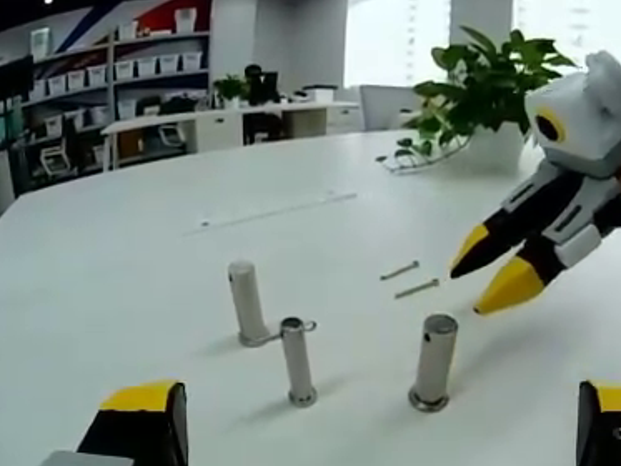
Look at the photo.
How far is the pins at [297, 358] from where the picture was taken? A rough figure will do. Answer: 19 centimeters
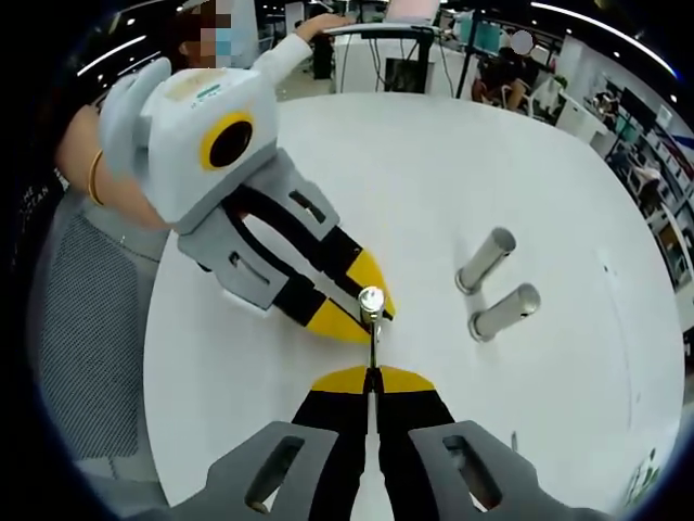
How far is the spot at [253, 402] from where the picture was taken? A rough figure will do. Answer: 13 centimeters
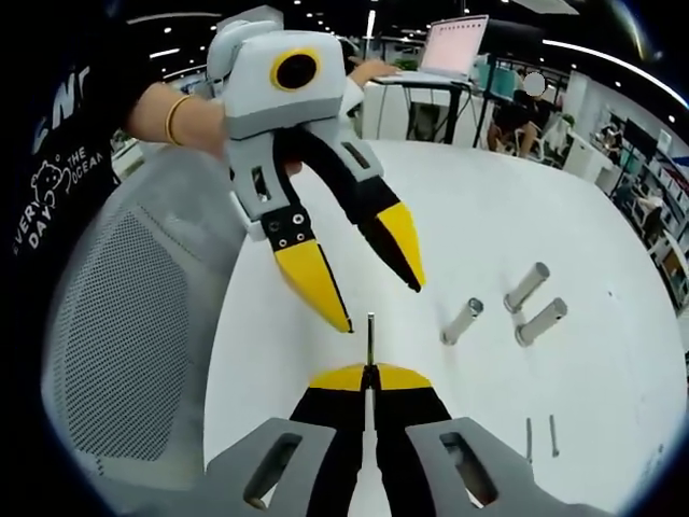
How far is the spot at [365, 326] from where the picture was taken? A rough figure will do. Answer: 20 centimeters
